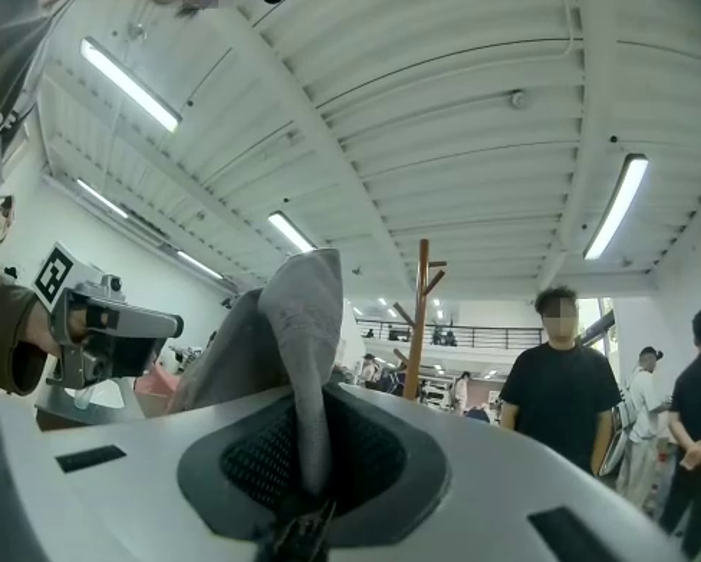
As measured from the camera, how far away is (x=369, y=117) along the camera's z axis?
137.2 centimetres

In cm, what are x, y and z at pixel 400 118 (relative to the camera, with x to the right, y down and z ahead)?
(38.9, -115.8, 134.7)

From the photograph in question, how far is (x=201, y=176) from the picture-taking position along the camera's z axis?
2.128 meters

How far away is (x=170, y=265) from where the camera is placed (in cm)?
394.6

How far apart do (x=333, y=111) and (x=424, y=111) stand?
25.59 inches

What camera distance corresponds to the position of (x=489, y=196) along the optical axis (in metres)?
1.780

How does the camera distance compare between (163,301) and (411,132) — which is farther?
(163,301)

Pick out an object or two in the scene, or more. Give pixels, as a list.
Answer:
- grey cloth (296,329)

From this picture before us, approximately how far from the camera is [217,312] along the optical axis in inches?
195.62

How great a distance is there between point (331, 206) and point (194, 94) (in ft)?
5.747

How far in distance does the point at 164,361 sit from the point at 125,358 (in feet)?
19.038

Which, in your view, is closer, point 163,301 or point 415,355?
point 415,355

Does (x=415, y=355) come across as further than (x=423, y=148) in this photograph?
No

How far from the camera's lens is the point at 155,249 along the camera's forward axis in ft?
11.791

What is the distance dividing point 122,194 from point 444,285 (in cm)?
578.7

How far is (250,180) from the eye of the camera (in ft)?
7.008

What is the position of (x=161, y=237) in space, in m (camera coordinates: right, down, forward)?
(-4.001, -0.926, 3.551)

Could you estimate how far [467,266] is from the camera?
285.1cm
